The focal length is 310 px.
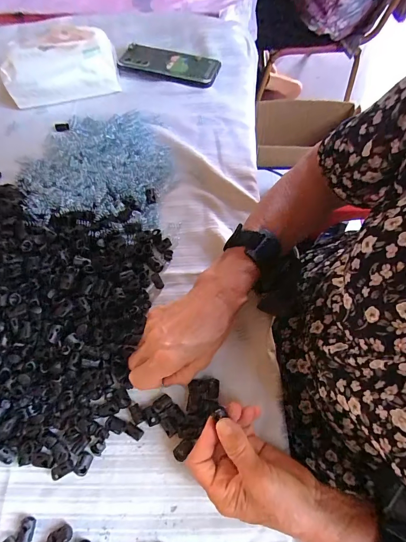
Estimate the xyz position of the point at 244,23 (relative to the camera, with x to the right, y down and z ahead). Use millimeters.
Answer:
(74, -437, 578)

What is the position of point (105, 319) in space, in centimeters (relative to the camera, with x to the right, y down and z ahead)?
(-10.8, 5.5, 34.3)

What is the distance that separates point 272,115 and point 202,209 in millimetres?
725

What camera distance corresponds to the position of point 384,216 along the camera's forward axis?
0.233m

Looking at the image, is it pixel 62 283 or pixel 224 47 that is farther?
pixel 224 47

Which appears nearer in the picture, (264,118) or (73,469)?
(73,469)

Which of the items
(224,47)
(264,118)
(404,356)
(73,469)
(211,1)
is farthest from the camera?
(264,118)

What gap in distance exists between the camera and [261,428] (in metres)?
0.306

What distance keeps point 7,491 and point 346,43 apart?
3.902 ft

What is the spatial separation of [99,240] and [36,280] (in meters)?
0.082

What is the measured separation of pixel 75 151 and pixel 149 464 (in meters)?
0.395

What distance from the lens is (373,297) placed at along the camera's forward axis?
0.217m

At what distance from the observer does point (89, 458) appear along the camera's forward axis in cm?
30.1

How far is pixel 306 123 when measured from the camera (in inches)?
38.92

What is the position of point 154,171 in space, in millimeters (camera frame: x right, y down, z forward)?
(-67, -136, 442)

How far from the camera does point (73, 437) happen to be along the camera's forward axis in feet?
1.017

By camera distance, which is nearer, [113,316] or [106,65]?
[113,316]

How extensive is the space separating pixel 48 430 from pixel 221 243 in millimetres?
281

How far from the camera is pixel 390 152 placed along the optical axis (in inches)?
9.99

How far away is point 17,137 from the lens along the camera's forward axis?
1.632 feet

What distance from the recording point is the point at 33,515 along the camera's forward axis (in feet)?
0.943

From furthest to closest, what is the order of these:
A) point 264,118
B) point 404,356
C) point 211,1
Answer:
point 264,118, point 211,1, point 404,356

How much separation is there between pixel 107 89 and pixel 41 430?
0.496 m
